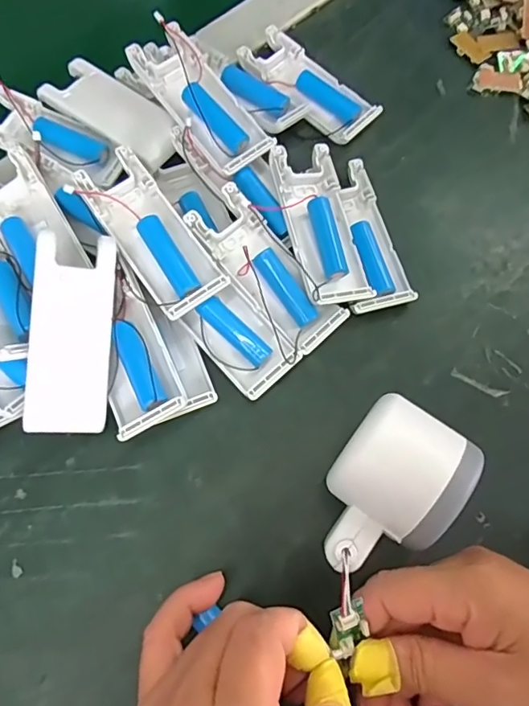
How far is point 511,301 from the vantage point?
0.325 meters

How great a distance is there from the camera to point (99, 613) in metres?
0.259

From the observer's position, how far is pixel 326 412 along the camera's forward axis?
0.299 m

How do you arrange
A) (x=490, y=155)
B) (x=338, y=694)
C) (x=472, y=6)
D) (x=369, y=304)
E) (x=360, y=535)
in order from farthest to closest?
(x=472, y=6)
(x=490, y=155)
(x=369, y=304)
(x=360, y=535)
(x=338, y=694)

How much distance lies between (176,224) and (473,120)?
23.4 cm

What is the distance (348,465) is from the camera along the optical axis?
0.826ft

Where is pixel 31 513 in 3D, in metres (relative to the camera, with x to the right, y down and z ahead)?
(-0.121, 0.084, 0.274)

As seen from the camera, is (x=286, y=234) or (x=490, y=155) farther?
(x=490, y=155)

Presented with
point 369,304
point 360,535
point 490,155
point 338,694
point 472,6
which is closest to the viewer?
point 338,694

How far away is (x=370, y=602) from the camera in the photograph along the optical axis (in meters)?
0.226

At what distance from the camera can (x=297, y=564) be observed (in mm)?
269

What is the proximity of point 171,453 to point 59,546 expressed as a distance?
72 mm

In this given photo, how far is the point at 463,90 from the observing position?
0.386 meters

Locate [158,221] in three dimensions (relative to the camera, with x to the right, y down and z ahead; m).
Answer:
(-0.059, -0.073, 0.293)

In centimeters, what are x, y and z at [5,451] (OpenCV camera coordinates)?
(-14.1, 5.3, 28.4)

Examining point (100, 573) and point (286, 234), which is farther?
point (286, 234)

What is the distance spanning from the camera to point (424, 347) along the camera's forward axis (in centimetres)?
31.4

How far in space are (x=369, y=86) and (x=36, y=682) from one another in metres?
0.416

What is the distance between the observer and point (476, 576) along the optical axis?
21.5cm

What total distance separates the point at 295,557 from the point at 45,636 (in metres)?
0.128

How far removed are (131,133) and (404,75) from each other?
20.6 centimetres

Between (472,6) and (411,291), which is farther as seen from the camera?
(472,6)

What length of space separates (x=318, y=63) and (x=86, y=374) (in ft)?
0.911
